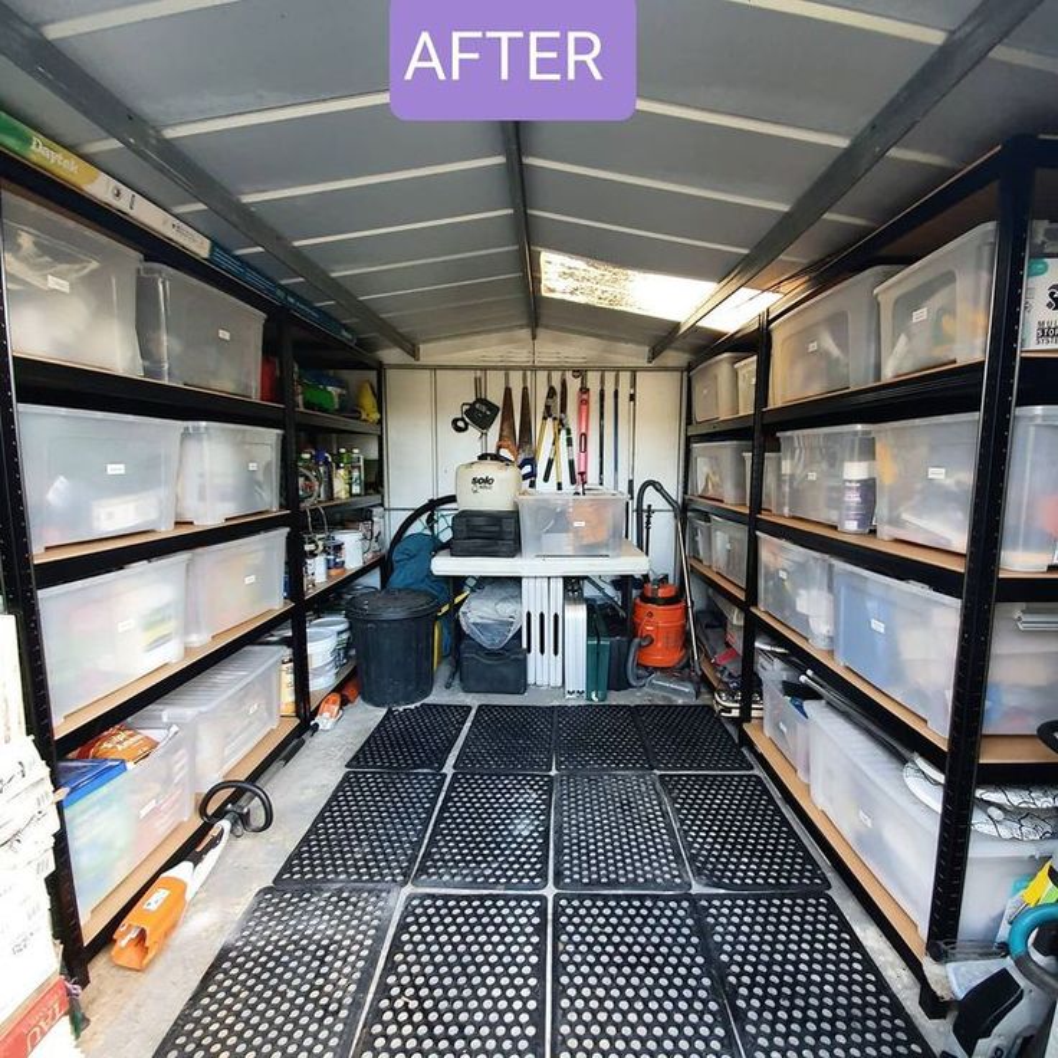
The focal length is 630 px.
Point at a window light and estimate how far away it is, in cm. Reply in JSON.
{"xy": [644, 291], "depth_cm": 280.1}
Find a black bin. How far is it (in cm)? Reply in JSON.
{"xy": [394, 644], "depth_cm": 295.0}
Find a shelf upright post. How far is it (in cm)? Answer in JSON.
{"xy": [985, 541], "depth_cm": 139.0}
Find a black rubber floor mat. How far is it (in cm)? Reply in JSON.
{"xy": [739, 834], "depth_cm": 209.2}
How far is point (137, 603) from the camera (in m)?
1.812
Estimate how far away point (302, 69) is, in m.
1.359
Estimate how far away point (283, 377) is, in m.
2.504
